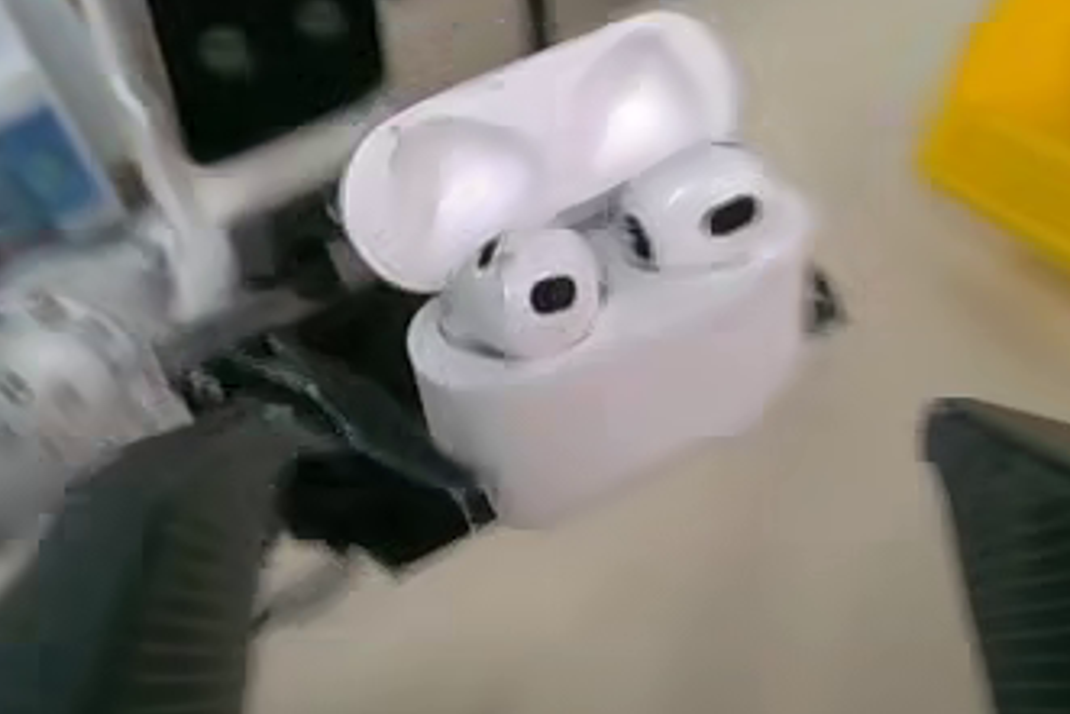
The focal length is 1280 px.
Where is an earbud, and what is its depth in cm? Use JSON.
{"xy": [525, 302], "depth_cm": 14.7}
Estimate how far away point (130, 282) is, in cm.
29.1
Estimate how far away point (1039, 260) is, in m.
0.378
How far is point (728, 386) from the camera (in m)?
0.161
